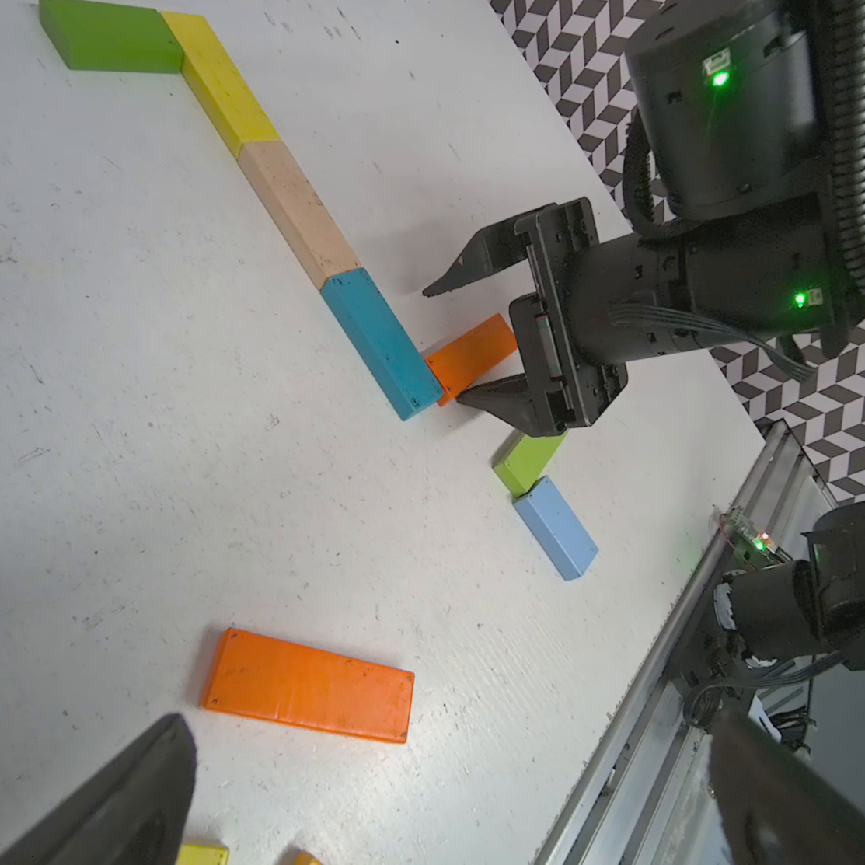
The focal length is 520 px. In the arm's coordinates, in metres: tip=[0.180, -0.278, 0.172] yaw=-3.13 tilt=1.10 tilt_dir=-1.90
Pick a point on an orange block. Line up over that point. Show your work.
Orange block: at (278, 681)
Spot straight below the gripper: (218, 741)
Offset right in the picture ≈ 0.017 m
Offset up in the picture ≈ 0.020 m
Picture right, in the arm's axes = (cos(yaw), sin(yaw)) = (cos(-3.13), sin(-3.13)) = (-1.000, -0.012)
Picture up, in the arm's axes = (-sin(yaw), cos(yaw)) = (0.012, -1.000)
Move = offset right × picture right + offset up × picture up = 0.017 × (-1.000, -0.012) + 0.020 × (0.012, -1.000) = (-0.017, -0.020) m
Target = tip + move = (0.180, -0.278) + (-0.017, -0.020) = (0.163, -0.298) m
Length of the move = √((-0.017)² + (-0.020)²) = 0.026 m
Lined up before moving (within 0.02 m)? 0.026 ≥ 0.02, so no
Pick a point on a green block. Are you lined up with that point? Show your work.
Green block: at (107, 37)
Spot straight below the gripper: (218, 741)
Offset right in the picture ≈ -0.124 m
Offset up in the picture ≈ 0.309 m
Picture right, in the arm's axes = (cos(yaw), sin(yaw)) = (cos(-3.13), sin(-3.13)) = (-1.000, -0.012)
Picture up, in the arm's axes = (-sin(yaw), cos(yaw)) = (0.012, -1.000)
Move = offset right × picture right + offset up × picture up = -0.124 × (-1.000, -0.012) + 0.309 × (0.012, -1.000) = (0.128, -0.308) m
Target = tip + move = (0.180, -0.278) + (0.128, -0.308) = (0.308, -0.586) m
Length of the move = √(0.128² + (-0.308)²) = 0.334 m
Lined up (within 0.02 m)? 0.334 ≥ 0.02, so no
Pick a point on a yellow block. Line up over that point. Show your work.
Yellow block: at (226, 99)
Spot straight below the gripper: (218, 741)
Offset right in the picture ≈ -0.062 m
Offset up in the picture ≈ 0.317 m
Picture right, in the arm's axes = (cos(yaw), sin(yaw)) = (cos(-3.13), sin(-3.13)) = (-1.000, -0.012)
Picture up, in the arm's axes = (-sin(yaw), cos(yaw)) = (0.012, -1.000)
Move = offset right × picture right + offset up × picture up = -0.062 × (-1.000, -0.012) + 0.317 × (0.012, -1.000) = (0.066, -0.316) m
Target = tip + move = (0.180, -0.278) + (0.066, -0.316) = (0.246, -0.594) m
Length of the move = √(0.066² + (-0.316)²) = 0.323 m
Lined up before moving (within 0.02 m)? 0.323 ≥ 0.02, so no
